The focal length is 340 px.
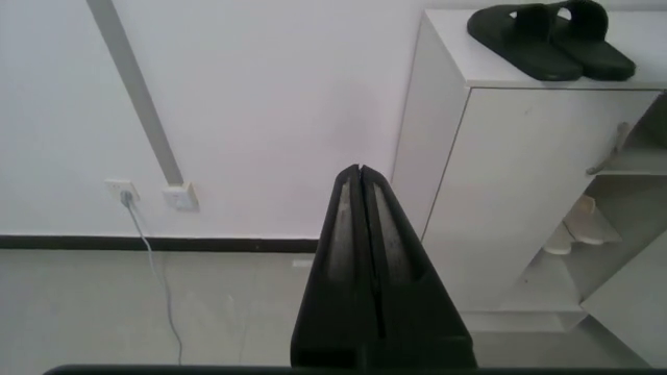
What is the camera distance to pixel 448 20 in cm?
51.2

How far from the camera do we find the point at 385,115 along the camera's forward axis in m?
0.702

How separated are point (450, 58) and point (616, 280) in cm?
64.5

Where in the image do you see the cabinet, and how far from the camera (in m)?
[500, 178], 0.484 m

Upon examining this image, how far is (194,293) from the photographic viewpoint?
37.18 inches

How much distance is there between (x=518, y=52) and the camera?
1.307 feet

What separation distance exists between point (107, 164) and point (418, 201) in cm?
70.9

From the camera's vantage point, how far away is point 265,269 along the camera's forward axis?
995 millimetres

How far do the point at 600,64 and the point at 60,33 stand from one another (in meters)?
0.817

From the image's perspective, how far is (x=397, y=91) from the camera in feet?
2.181

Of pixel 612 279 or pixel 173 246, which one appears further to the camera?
pixel 173 246

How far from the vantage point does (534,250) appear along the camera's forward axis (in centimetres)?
62.2

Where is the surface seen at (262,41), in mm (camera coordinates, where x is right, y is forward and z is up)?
(-121, 599, 270)

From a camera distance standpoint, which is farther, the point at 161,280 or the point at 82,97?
the point at 161,280

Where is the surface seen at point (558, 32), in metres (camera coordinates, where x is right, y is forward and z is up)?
(0.308, 0.444, 0.215)

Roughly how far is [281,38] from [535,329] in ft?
3.235

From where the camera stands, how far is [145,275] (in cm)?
97.0

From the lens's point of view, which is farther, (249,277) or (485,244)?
(249,277)
